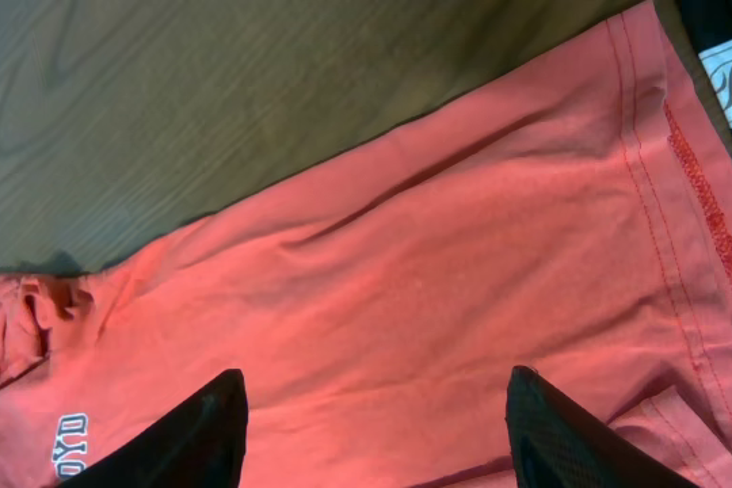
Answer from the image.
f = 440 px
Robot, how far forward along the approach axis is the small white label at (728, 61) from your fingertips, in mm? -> 135 mm
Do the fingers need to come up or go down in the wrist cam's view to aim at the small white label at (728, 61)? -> Up
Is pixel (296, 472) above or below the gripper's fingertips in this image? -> Below
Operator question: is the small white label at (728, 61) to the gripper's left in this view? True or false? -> False
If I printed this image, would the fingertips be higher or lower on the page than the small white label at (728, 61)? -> Lower
